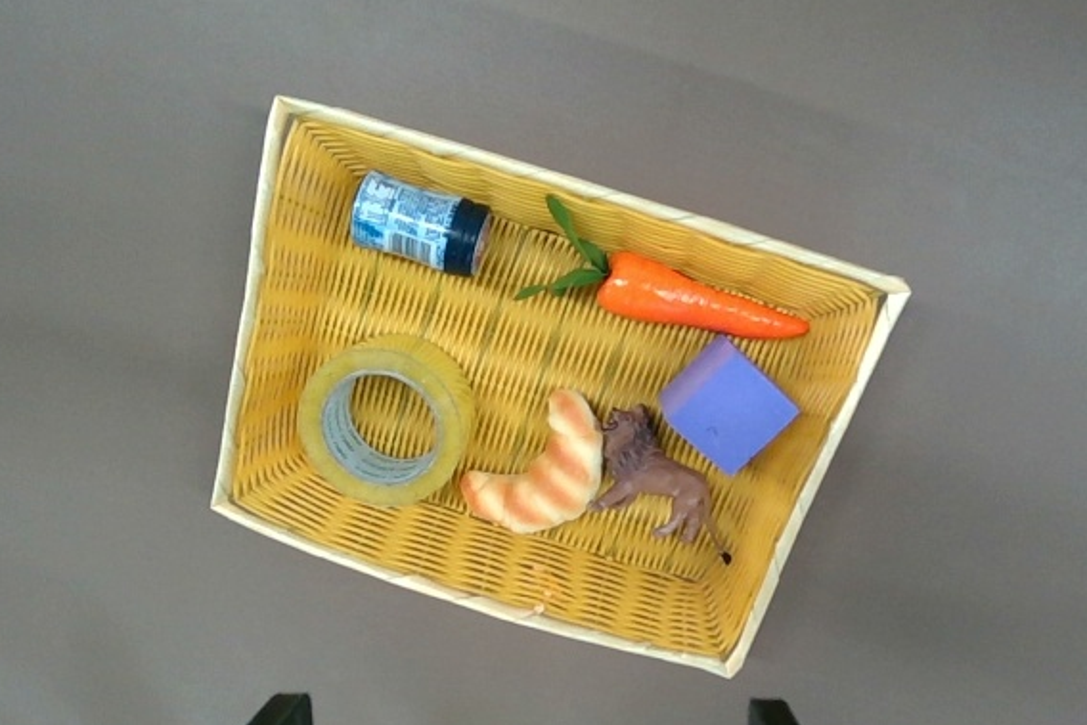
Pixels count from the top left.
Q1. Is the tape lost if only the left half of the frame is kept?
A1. No.

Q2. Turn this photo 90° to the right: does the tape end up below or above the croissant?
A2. Above.

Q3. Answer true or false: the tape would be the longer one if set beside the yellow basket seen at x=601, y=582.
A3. False.

